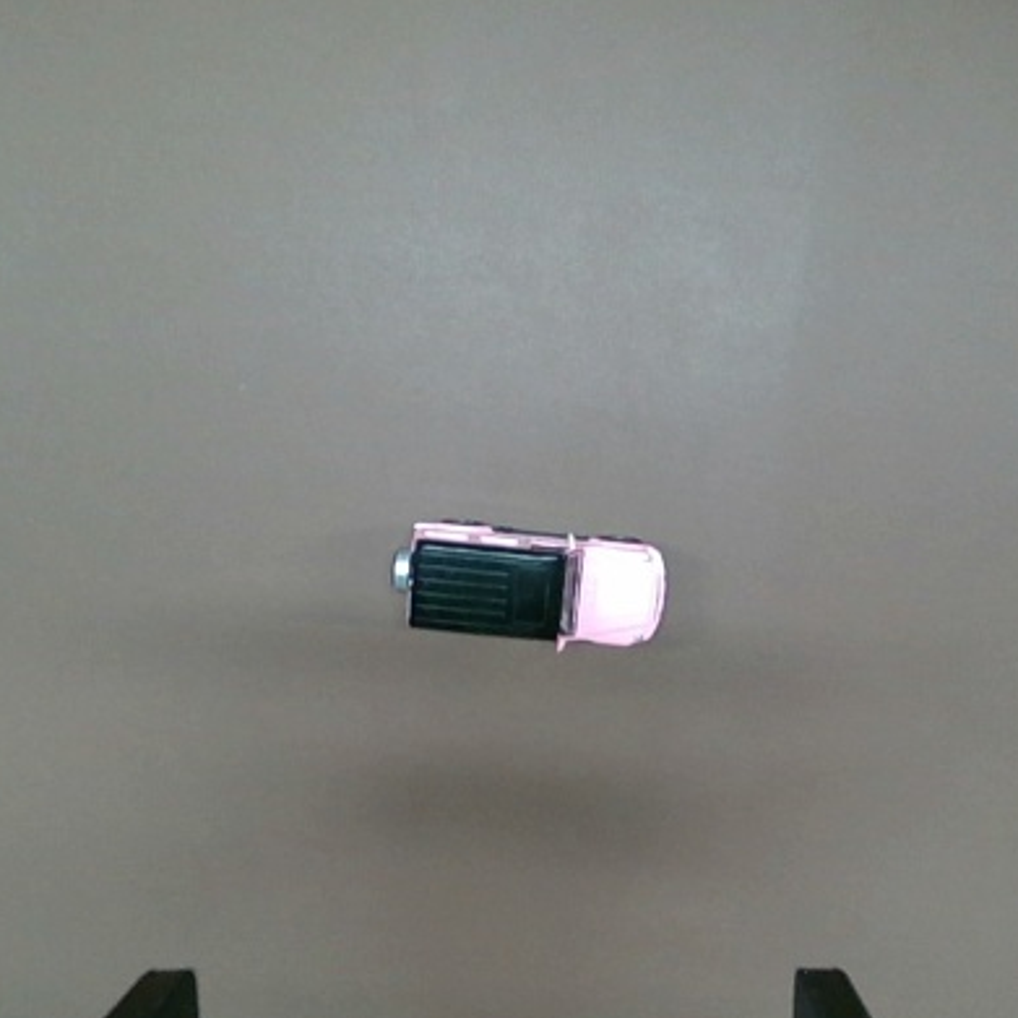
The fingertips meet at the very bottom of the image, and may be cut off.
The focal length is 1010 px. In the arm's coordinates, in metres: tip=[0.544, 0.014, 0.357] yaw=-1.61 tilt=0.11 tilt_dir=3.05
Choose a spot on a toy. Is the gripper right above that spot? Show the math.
Toy: pixel (527, 584)
Spot straight below the gripper: (544, 605)
Offset right in the picture ~ -0.008 m
Offset up in the picture ~ 0.011 m
Picture right, in the arm's axes = (cos(yaw), sin(yaw)) = (cos(-1.61), sin(-1.61)) = (-0.039, -0.999)
Picture up, in the arm's axes = (-sin(yaw), cos(yaw)) = (0.999, -0.039)
Move = offset right * picture right + offset up * picture up = -0.008 * (-0.039, -0.999) + 0.011 * (0.999, -0.039) = (0.011, 0.008) m
Target = tip + move = (0.544, 0.014) + (0.011, 0.008) = (0.555, 0.022) m
Distance to move = sqrt(0.011**2 + 0.008**2) = 0.014 m
Lined up (within 0.02 m)? 0.014 < 0.02, so yes
